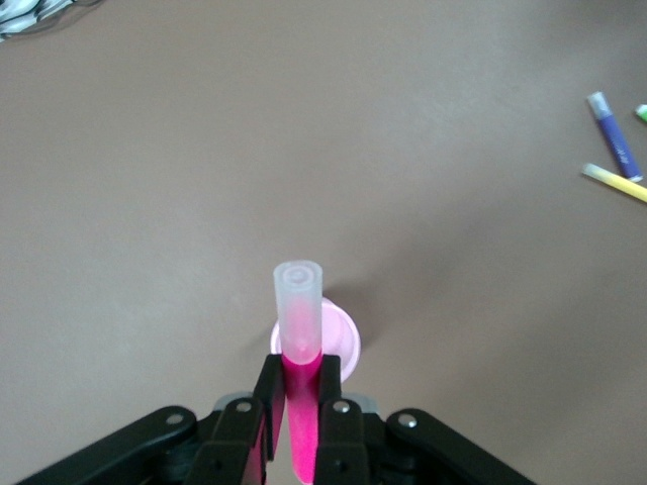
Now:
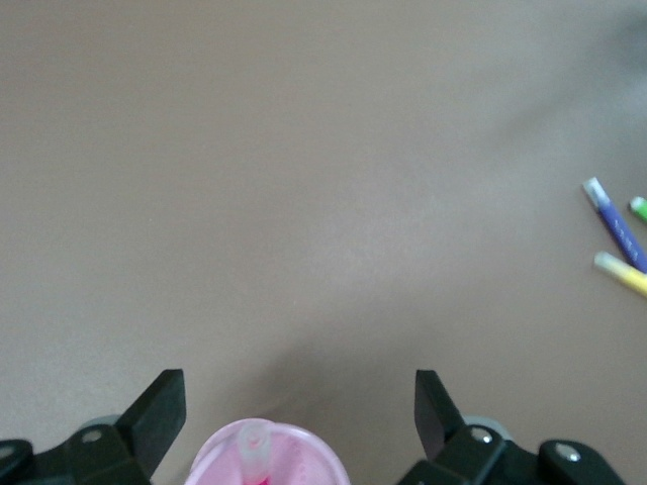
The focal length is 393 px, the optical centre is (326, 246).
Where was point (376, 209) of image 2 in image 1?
[390, 147]
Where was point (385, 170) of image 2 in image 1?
[398, 112]
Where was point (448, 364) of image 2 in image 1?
[441, 258]
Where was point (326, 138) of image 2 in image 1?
[349, 91]
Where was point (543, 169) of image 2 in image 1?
[548, 86]
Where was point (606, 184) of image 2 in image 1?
[613, 95]
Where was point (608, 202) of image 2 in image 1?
[607, 113]
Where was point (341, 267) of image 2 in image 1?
[363, 195]
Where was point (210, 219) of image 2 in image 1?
[271, 171]
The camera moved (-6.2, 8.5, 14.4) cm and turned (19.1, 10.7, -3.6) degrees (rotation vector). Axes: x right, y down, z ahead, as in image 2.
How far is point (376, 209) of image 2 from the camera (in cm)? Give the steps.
Match in image 1: (390, 147)
Lens distortion: small
Without the rotation = (390, 147) rotated by (-19.1, -10.7, 3.6) degrees = (317, 283)
Disparity in y = 283 − 209 = 74 px
Pixels from centre = 283 − 246 = 37 px
Depth = (focal length × move down − pixels from centre × move ahead) / disparity = (393 × 8.5 − 37 × 14.4) / 74 = (3340.5 − 532.8) / 74 = 2807.7 / 74 = 37.9 cm
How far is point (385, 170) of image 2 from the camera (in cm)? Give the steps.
Match in image 1: (398, 112)
Lens distortion: small
Without the rotation = (398, 112) rotated by (-19.1, -10.7, 3.6) degrees = (325, 251)
Disparity in y = 251 − 170 = 81 px
Pixels from centre = 251 − 246 = 5 px
Depth = (focal length × move down − pixels from centre × move ahead) / disparity = (393 × 8.5 − 5 × 14.4) / 81 = (3340.5 − 72) / 81 = 3268.5 / 81 = 40.4 cm
